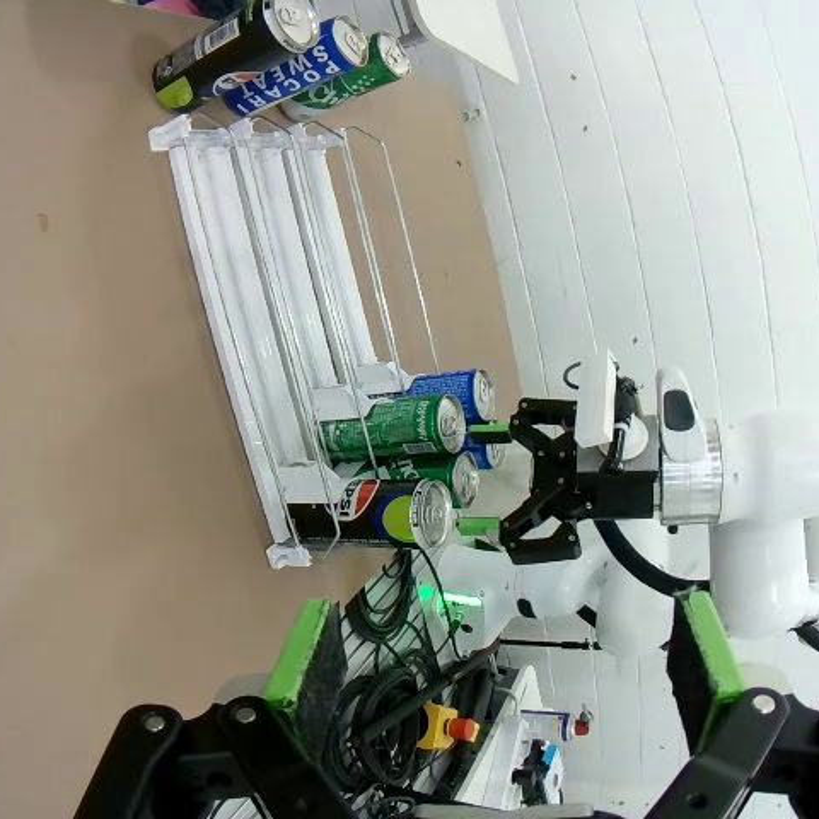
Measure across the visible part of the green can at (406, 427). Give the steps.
Physical size ≈ 12.9 cm
Endpoints: (323, 435), (463, 422)
Size in pixels = sqrt((463 - 323)^2 + (435 - 422)^2) = 141 px
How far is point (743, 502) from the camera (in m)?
0.434
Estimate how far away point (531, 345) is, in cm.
202.6
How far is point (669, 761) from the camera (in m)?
2.292
